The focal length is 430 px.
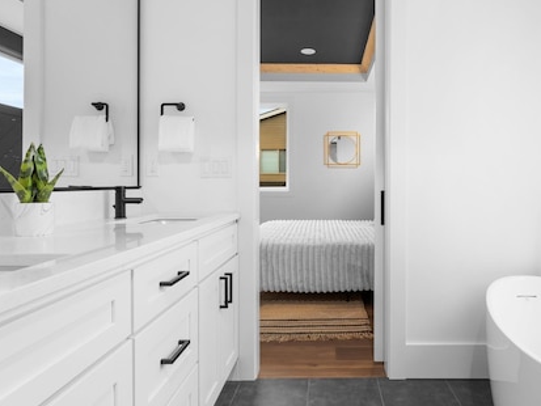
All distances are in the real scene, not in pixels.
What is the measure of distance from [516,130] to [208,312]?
1835mm

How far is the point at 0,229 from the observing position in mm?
1485

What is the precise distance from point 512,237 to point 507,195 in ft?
0.76

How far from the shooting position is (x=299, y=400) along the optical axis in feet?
7.04

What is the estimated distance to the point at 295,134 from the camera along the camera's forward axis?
21.2ft

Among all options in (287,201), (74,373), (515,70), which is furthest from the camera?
(287,201)

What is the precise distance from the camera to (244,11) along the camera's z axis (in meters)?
2.33

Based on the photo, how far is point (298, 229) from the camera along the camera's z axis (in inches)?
163

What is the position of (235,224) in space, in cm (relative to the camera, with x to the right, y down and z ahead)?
(-17, 11, 232)

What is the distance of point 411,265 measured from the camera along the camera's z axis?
232cm

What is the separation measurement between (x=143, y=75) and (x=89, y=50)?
47 cm

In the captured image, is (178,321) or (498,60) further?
(498,60)

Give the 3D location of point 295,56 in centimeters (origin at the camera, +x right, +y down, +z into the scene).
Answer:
(34, -190, 557)

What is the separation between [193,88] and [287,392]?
166cm

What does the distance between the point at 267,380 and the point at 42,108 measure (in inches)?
65.8

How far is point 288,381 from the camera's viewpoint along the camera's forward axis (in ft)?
7.69

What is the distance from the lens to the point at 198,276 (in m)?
1.68

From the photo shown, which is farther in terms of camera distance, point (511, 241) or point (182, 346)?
point (511, 241)

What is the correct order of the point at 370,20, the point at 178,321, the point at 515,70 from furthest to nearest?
the point at 370,20 → the point at 515,70 → the point at 178,321

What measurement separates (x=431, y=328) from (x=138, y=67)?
2.13 metres

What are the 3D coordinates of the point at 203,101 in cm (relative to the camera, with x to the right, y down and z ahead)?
(-35, -55, 240)

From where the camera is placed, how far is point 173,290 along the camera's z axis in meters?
1.41

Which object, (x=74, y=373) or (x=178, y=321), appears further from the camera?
(x=178, y=321)
